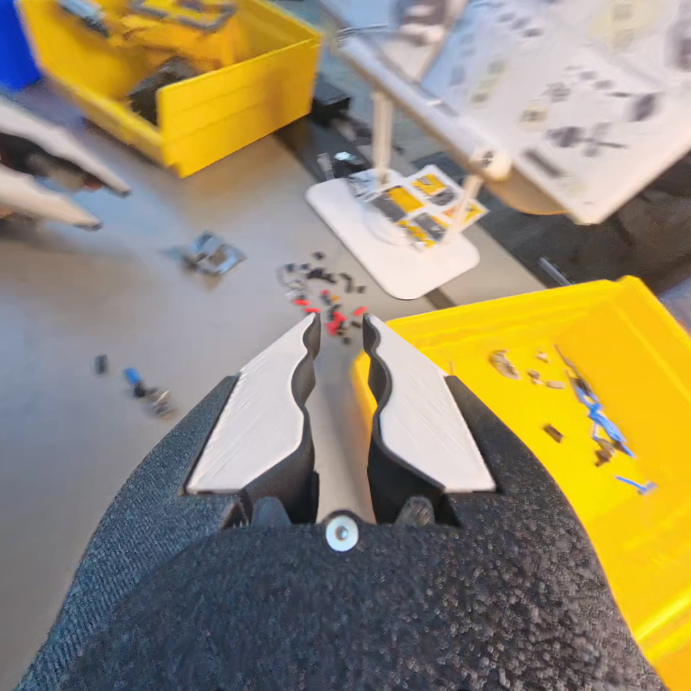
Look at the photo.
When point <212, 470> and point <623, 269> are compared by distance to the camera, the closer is point <212, 470>.
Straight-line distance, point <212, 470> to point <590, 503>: 0.367 m.
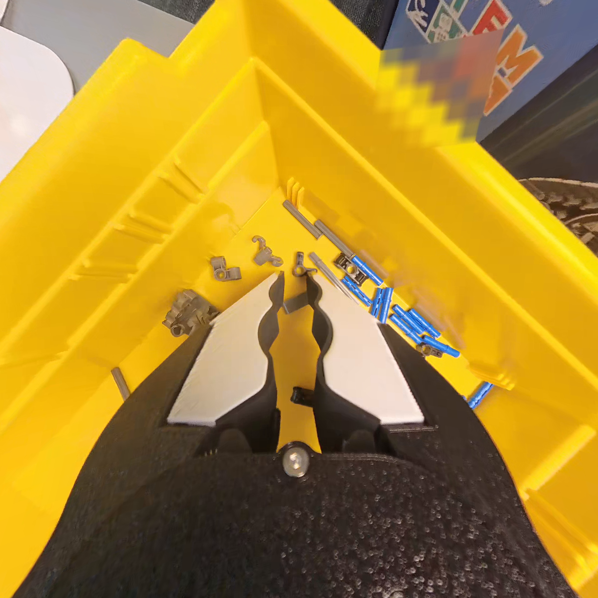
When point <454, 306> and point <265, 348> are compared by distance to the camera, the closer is point <265, 348>.
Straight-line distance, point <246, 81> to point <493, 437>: 0.202 m.
